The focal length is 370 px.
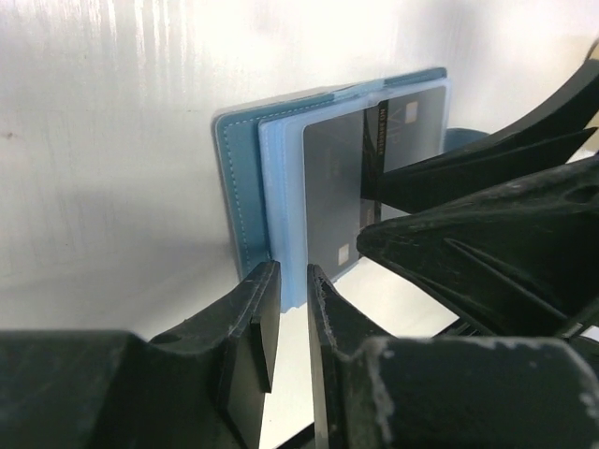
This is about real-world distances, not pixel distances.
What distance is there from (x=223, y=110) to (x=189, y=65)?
19 mm

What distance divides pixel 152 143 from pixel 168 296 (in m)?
0.06

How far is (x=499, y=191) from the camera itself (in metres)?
0.13

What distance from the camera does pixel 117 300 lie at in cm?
13.2

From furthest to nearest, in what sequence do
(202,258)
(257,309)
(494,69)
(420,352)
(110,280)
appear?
(494,69) > (202,258) > (110,280) > (257,309) > (420,352)

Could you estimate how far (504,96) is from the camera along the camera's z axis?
282 millimetres

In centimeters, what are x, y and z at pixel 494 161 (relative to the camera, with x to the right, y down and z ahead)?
(9.2, -3.2, 17.5)

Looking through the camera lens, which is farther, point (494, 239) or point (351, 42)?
point (351, 42)

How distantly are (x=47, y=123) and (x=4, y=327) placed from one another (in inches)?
2.60

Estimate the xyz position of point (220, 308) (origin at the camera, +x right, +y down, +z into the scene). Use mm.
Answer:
(-21, 20, 93)

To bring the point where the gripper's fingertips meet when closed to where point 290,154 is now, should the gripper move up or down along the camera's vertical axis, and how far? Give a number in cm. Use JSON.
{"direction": "up", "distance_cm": 4.5}

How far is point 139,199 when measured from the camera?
125 millimetres

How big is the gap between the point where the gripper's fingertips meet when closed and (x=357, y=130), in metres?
0.07

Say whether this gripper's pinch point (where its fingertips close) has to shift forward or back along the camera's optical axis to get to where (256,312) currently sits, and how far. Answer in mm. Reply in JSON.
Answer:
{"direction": "back", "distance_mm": 57}

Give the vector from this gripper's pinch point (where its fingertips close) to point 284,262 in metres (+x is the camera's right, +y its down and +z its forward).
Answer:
(-0.004, -0.001, 0.018)

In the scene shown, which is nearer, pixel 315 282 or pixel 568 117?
pixel 315 282

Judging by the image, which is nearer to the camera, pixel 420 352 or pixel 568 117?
pixel 420 352

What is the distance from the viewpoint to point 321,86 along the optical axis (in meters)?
0.16

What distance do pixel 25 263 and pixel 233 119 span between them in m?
0.08

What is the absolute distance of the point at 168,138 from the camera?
4.89 inches

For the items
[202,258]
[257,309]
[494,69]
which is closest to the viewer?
[257,309]

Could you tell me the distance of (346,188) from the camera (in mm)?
179

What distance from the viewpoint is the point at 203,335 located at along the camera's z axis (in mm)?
75

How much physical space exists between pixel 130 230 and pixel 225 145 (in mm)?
45

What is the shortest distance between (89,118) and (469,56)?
0.22m

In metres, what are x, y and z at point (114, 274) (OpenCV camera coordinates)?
(-0.067, 0.016, 0.128)

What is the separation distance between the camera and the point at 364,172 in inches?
7.28
